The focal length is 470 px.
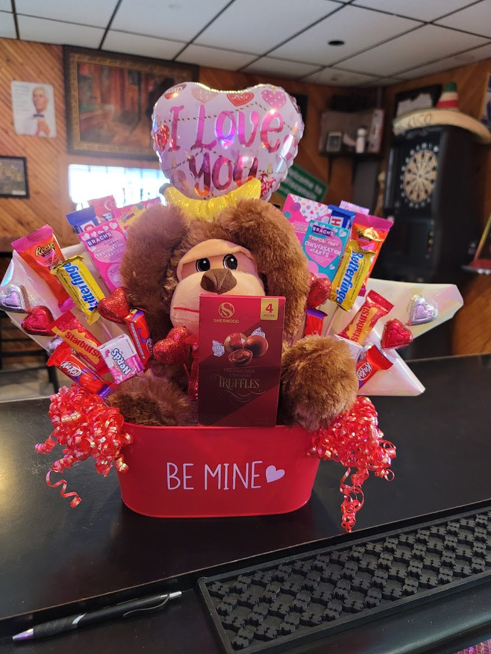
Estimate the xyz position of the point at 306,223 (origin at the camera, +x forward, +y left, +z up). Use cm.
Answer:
(68, -9, 15)

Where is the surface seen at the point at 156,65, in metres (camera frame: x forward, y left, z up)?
(3.73, 0.72, 2.10)

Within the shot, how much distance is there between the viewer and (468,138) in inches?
124

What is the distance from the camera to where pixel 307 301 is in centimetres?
62

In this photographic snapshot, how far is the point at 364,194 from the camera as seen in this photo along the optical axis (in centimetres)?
455

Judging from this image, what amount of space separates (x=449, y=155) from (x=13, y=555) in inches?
132

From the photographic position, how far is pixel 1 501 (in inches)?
24.2

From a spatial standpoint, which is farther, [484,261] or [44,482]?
[484,261]

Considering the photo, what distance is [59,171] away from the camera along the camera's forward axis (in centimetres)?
376

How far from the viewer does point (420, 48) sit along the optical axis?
317 cm

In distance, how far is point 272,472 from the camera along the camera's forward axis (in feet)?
1.88

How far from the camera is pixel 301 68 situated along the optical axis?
12.4 ft

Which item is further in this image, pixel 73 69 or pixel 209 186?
pixel 73 69

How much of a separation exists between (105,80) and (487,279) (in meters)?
3.27

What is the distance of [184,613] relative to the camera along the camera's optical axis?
1.50ft

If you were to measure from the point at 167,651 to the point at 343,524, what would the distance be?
9.5 inches

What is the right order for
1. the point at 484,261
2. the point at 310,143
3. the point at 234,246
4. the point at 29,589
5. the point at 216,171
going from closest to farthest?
the point at 29,589
the point at 234,246
the point at 216,171
the point at 484,261
the point at 310,143

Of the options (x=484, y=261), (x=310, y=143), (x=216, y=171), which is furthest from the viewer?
(x=310, y=143)

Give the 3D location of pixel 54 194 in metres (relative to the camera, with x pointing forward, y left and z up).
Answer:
(3.79, 1.55, 1.08)

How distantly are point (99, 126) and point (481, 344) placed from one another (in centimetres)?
342

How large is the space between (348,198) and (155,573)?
4.70 metres

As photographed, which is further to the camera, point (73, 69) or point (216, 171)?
point (73, 69)

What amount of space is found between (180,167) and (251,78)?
384 cm
